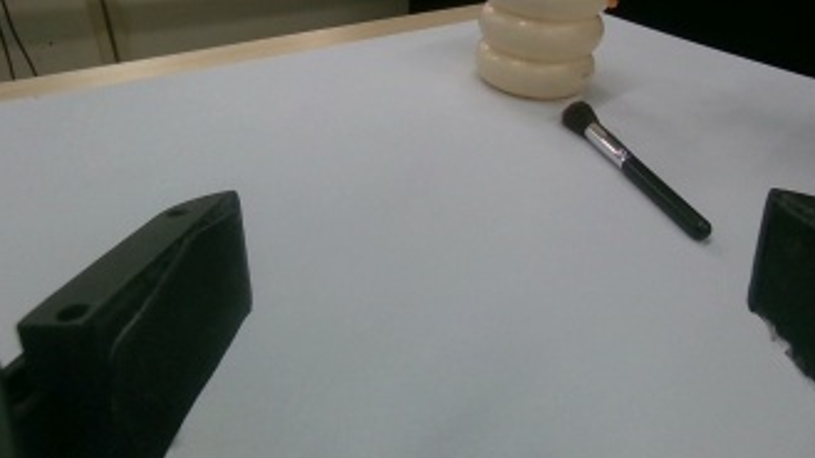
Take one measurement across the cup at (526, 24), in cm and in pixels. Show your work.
Real size ≈ 9.8 cm
Opposite edges: (479, 19), (602, 32)
Size in the image = √((602 - 479)² + (32 - 19)²) = 124 px
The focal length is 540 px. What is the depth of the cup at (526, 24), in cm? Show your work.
Depth = focal length · real size / size in the image = 540 · 9.8 / 124 = 42.7 cm
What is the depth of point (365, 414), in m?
0.191
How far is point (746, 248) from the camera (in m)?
0.293
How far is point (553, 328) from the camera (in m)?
0.233
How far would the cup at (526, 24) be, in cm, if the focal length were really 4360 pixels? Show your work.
Depth = focal length · real size / size in the image = 4360 · 9.8 / 124 = 344.6 cm
